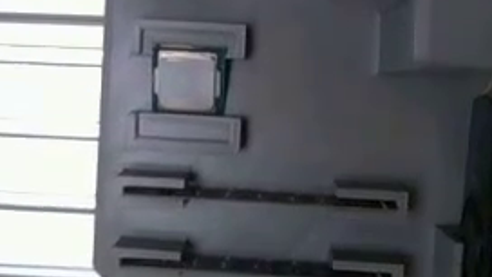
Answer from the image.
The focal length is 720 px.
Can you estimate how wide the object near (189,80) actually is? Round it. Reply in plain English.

That'd be about 4 cm.

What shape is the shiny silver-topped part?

It is roughly square.

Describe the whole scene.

A grey board or fixture holds a square, silver-topped computer chip between two raised grey brackets. Below it, two long, thin dark strips run side by side, each with grey holders at its ends. A bright white area crossed by thin dark lines fills the left side, and part of something dark shows at the right edge.

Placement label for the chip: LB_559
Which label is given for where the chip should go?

The chip should go to LB_559.

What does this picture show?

It shows a grey fixture holding what looks like a computer processor and two long, thin strips that look like memory modules.

